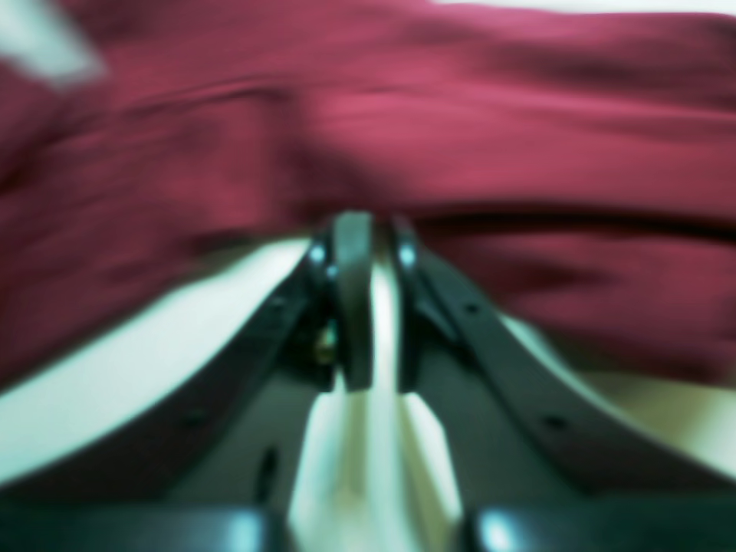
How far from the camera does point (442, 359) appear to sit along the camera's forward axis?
0.261ft

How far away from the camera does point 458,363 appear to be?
0.239 feet

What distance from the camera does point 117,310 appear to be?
0.559ft

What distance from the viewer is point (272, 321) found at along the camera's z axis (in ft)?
0.262

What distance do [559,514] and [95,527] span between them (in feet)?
0.135

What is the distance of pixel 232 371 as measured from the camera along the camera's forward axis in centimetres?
6.6

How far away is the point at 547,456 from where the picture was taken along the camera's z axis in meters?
0.050

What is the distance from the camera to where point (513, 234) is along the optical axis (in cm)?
15.0

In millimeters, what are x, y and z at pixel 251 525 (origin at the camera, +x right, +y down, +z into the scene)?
(-10, 22, 36)

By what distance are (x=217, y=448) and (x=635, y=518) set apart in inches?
1.79

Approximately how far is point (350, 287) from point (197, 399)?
0.044 meters

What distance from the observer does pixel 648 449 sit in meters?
0.051

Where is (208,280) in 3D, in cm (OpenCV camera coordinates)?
(-6.4, 0.2, 17.2)

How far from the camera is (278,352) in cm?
7.2

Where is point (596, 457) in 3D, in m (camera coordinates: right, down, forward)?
(0.027, 0.022, 0.049)

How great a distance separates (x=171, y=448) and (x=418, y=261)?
0.203 feet

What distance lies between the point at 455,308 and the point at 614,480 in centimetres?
3.9
